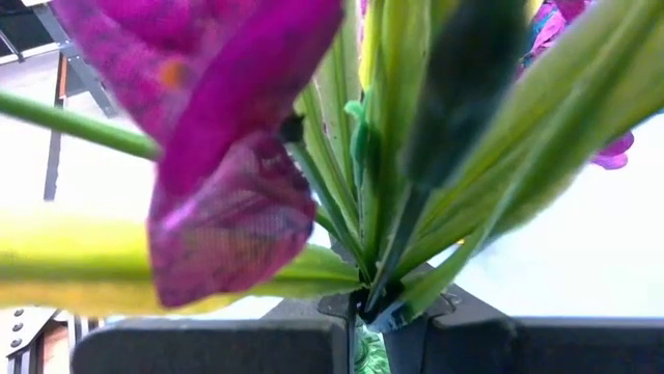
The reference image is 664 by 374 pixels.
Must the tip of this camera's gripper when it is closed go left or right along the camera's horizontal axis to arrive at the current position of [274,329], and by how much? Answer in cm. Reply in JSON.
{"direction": "left", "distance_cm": 1.6}

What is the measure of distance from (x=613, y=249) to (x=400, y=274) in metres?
0.413

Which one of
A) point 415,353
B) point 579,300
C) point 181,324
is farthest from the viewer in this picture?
point 579,300

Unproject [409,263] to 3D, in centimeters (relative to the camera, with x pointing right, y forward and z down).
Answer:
(1.8, 8.0, 1.8)

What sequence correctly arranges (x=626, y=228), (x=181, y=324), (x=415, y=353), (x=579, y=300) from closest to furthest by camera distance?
(x=181, y=324)
(x=415, y=353)
(x=579, y=300)
(x=626, y=228)

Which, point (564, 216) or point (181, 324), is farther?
point (564, 216)

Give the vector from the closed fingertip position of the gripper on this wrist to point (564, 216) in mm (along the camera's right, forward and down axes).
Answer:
(269, 294, 13)

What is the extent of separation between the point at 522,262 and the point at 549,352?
15.14 inches

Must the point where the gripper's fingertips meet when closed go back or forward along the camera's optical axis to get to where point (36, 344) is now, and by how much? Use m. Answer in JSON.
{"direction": "forward", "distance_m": 0.235}

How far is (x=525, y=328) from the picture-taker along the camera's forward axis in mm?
34

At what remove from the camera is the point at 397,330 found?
7.2cm

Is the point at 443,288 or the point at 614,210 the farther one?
the point at 614,210

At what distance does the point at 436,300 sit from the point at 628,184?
512 millimetres

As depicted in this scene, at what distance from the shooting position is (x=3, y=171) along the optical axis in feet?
6.491

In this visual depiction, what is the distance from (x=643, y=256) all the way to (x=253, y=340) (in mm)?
471

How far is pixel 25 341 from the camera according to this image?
34.0 cm

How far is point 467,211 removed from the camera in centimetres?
8.1

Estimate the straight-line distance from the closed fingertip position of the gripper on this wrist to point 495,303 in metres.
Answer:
0.291

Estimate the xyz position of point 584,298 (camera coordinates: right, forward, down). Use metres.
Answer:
(0.248, 0.331, 0.108)

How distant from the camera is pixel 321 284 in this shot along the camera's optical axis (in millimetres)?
74

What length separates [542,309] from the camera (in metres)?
0.329

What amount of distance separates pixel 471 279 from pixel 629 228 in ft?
0.660

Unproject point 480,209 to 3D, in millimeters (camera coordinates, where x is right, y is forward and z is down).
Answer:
(36, 82, 5)

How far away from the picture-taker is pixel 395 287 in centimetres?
7.5

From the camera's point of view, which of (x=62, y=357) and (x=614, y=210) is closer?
(x=62, y=357)

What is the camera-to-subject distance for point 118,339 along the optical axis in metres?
0.035
